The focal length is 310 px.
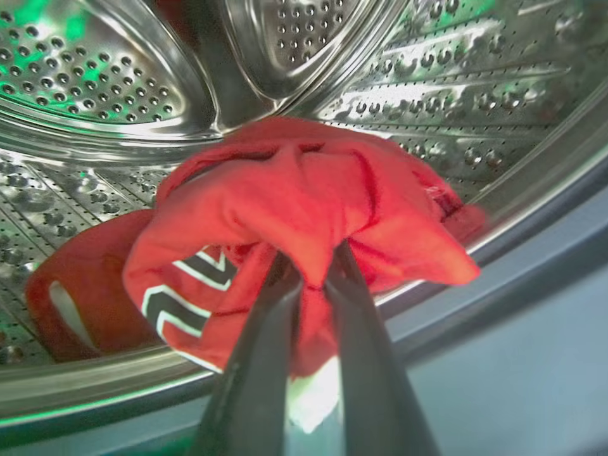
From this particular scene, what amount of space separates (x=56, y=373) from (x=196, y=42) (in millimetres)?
306

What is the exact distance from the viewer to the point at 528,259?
13.7 cm

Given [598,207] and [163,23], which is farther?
[163,23]

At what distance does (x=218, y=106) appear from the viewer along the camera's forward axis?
0.373 m

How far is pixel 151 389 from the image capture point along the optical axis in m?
0.152

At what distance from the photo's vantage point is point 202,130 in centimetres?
37.7

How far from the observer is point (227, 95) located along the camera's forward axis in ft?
1.198

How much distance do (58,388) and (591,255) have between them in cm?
23.0

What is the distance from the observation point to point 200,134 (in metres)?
0.374

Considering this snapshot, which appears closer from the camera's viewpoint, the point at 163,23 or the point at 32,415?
the point at 32,415

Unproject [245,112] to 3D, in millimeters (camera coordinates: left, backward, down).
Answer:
(73, -390, -143)

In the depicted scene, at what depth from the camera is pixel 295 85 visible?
0.382 metres

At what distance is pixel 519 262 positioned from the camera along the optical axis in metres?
0.139

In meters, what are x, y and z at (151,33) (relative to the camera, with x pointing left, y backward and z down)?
(0.145, -0.295, -0.185)

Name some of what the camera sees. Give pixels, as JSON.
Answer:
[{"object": "lettered red garment", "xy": [297, 202]}, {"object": "perforated steel drum", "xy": [76, 95]}]

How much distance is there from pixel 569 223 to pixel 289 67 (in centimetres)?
32.6

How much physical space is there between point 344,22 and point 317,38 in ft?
0.113
